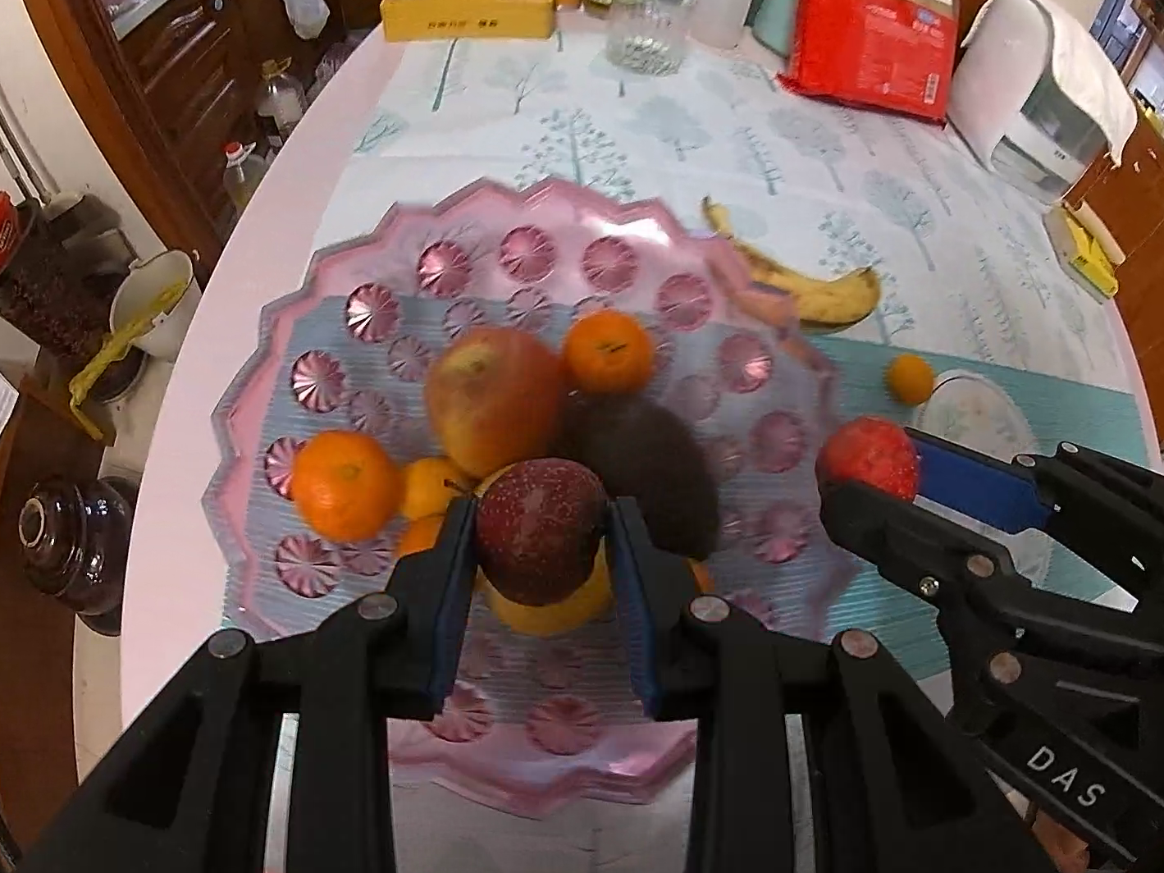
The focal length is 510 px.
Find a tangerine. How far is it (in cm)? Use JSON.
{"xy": [609, 352], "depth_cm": 22.3}
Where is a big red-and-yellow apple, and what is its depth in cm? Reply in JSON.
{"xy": [493, 397], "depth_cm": 20.3}
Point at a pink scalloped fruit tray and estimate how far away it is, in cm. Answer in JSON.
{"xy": [341, 290], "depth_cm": 22.8}
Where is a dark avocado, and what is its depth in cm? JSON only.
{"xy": [641, 479], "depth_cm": 19.6}
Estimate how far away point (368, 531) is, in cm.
18.7
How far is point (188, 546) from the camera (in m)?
0.223
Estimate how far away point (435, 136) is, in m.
0.362
